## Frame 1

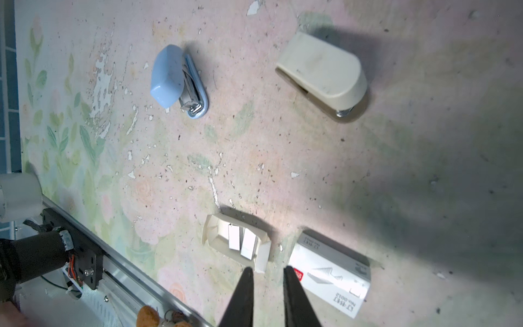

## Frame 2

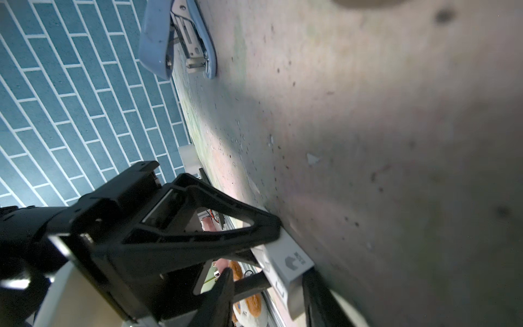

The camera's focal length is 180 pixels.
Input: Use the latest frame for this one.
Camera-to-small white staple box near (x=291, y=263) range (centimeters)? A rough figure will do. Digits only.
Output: 9
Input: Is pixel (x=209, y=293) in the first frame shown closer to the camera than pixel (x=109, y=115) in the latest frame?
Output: Yes.
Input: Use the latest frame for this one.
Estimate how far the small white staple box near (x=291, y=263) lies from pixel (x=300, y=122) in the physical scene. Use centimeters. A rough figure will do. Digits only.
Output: 6
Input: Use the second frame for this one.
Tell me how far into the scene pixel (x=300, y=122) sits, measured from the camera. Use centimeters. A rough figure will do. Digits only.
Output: 7
